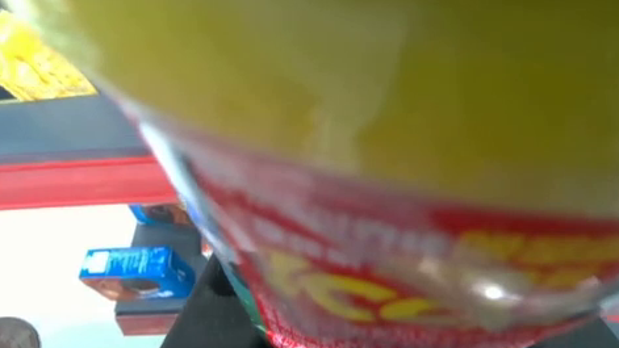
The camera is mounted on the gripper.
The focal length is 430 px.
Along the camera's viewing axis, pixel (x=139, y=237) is 27.7 inches out.
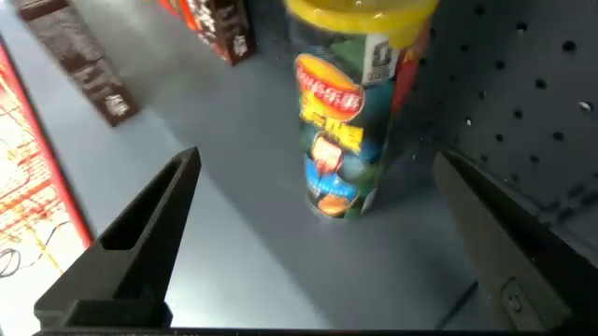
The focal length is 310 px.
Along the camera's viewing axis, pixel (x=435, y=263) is 11.2 inches out.
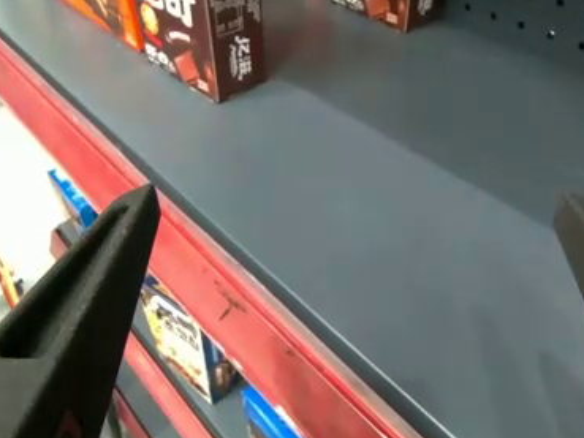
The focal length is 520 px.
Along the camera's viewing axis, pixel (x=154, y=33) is 15.1 inches out.
